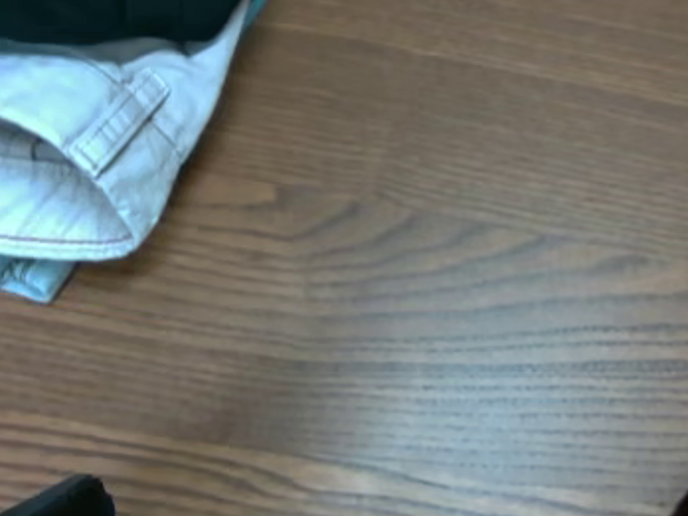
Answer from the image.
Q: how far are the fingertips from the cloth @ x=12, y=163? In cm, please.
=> 22.6 cm
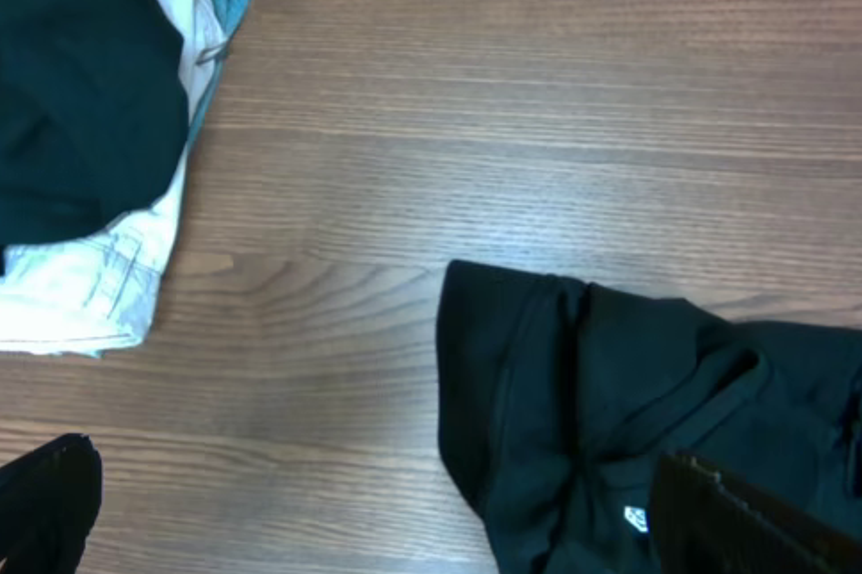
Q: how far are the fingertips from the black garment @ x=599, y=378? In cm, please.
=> 27.7 cm
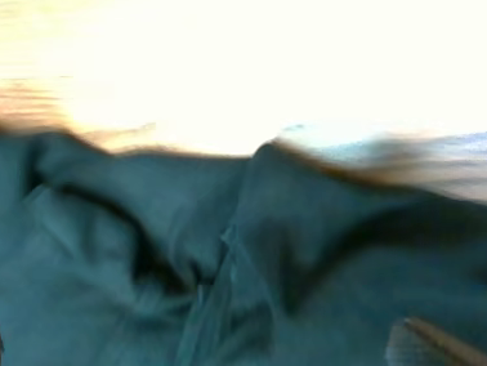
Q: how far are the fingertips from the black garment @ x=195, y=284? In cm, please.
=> 11.3 cm
